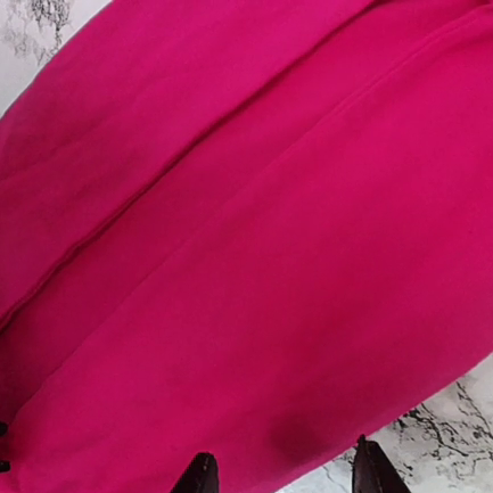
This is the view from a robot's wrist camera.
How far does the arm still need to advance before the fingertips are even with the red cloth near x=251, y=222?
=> approximately 0.069 metres
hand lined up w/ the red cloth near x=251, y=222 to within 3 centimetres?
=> nope
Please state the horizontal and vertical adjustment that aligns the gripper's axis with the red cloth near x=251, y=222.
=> left by 0.008 metres; up by 0.043 metres
